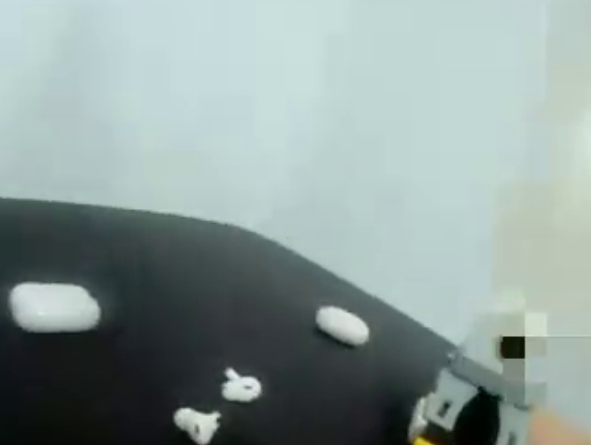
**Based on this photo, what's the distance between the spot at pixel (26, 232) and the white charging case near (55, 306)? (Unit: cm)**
Approximately 19.5 cm.

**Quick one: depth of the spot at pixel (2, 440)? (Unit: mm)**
The spot at pixel (2, 440) sits about 106 mm away.

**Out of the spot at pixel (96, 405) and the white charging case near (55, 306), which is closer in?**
The spot at pixel (96, 405) is closer to the camera.

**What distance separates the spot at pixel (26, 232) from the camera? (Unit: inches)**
13.3 in or so.

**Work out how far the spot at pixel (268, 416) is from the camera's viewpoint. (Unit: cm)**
Approximately 21.8 cm.

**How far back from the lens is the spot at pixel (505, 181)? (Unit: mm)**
696 mm.

